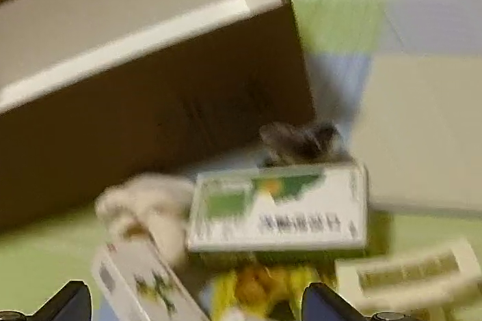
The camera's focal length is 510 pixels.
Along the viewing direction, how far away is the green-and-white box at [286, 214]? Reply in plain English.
Approximately 31.6 centimetres.
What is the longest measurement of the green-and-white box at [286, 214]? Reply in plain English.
close to 11.5 centimetres
